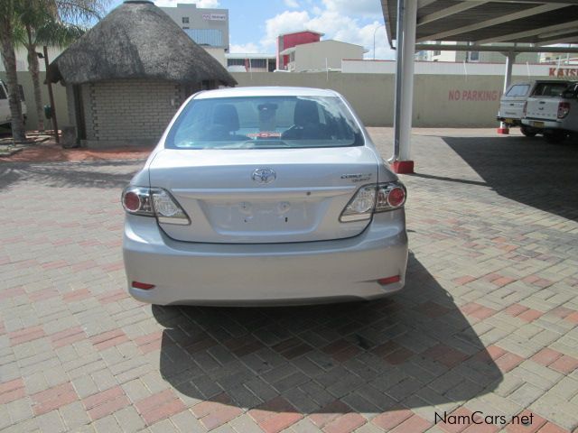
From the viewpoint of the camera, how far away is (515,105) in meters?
16.6

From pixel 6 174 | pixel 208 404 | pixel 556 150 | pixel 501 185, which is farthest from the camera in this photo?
pixel 556 150

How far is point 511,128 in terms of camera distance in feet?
72.8

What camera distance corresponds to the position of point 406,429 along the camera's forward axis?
2.54 m

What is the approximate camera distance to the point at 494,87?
2414cm

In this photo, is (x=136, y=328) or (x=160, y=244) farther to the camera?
(x=136, y=328)

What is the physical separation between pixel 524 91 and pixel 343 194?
51.7ft

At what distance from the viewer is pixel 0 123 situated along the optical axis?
711 inches

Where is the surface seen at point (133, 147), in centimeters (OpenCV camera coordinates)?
(-476, -211, 1538)

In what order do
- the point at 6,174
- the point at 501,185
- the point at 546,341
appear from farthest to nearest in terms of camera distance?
the point at 6,174
the point at 501,185
the point at 546,341

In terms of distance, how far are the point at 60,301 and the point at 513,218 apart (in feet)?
17.8

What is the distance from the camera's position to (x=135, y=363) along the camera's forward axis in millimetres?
3186

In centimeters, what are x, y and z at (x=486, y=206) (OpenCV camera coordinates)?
(286, -15, 729)

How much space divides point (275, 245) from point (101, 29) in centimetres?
1499

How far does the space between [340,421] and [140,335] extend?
1629 mm

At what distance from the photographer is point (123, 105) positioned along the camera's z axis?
15438 millimetres

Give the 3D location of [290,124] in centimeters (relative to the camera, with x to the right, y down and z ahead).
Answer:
(1, -72, 389)

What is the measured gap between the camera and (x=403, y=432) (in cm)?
252

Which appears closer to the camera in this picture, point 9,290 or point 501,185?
point 9,290

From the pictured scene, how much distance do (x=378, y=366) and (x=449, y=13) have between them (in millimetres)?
10000

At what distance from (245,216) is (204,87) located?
1501 cm

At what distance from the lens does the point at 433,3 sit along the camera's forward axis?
10.8 metres

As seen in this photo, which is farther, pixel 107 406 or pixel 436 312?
pixel 436 312
